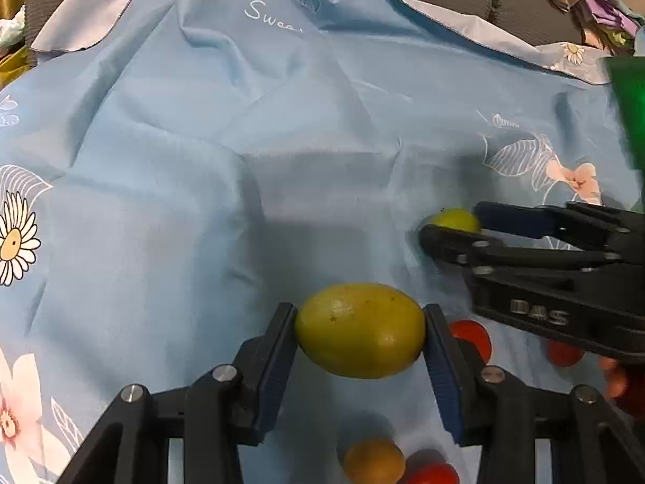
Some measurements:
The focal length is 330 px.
Prompt: If I tell someone standing where the camera is to look right of the red fruit at <466, 329> to find the yellow-green fruit at <355, 329>, is that correct advice? Return JSON.
Response: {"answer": "no"}

Prompt: Suppose the yellow-green fruit at <355, 329> gets carried past the red fruit at <466, 329> to its far side. Would it go right or left across the image? Return JSON.
Response: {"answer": "right"}

